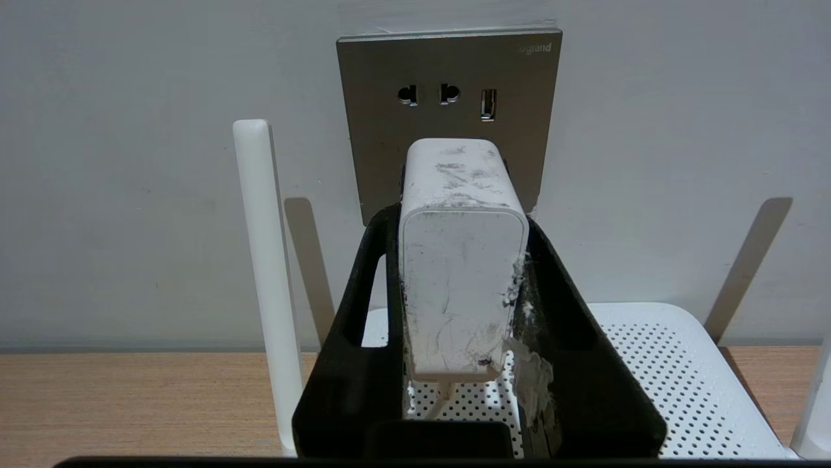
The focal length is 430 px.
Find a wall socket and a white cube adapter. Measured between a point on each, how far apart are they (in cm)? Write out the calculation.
Wall socket: pixel (437, 85), depth ≈ 17.1 cm
White cube adapter: pixel (463, 345), depth ≈ 11.3 cm
Difference across the image ≈ 9.0 cm
Depth difference = 17.1 − 11.3 = 5.8 cm
Distance = √(difference across the image² + depth difference²) = √(9.0² + 5.8²) = 10.7 cm
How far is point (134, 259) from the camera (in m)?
0.239
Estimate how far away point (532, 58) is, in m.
0.165
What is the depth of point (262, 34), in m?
0.170
